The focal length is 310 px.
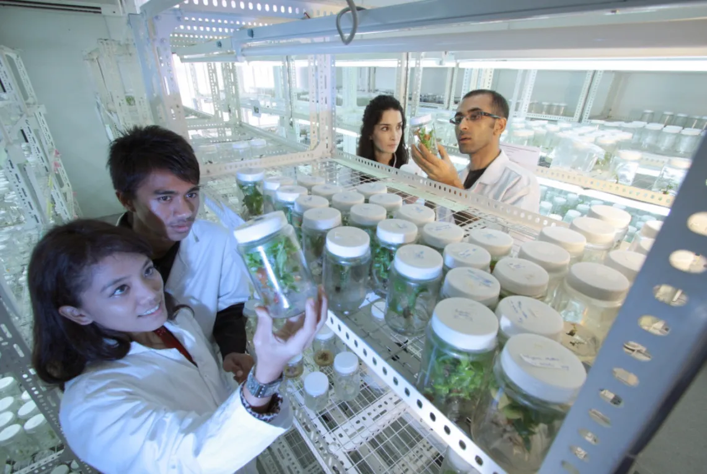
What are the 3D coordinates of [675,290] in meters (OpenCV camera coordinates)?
(0.24, 0.04, 0.23)

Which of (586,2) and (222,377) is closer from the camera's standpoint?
(586,2)

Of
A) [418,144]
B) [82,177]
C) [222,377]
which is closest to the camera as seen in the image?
[222,377]

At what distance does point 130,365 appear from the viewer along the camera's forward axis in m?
0.71

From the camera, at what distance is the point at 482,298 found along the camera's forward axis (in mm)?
495

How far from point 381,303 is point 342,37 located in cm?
52

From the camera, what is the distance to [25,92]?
3398 millimetres

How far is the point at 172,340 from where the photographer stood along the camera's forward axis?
86 cm

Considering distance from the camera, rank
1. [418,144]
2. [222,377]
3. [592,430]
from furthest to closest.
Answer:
[418,144] → [222,377] → [592,430]

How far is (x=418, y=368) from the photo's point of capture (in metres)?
0.53

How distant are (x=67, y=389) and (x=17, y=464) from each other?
3.60 feet

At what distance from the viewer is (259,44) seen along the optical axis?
3.61ft

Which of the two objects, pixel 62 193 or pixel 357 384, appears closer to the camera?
pixel 357 384

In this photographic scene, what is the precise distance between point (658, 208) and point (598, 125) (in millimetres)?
1538

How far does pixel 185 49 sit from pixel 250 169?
843mm

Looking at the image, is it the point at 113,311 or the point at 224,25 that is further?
the point at 224,25

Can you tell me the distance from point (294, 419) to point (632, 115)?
3805mm

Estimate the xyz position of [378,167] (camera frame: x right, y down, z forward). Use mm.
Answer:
(107, -295, 1330)

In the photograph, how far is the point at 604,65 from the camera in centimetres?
93

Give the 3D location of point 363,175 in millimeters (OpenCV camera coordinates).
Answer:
(40, -252, 1287)

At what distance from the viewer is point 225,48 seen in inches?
41.8

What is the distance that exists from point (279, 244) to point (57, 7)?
4823 millimetres

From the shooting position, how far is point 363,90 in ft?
17.2
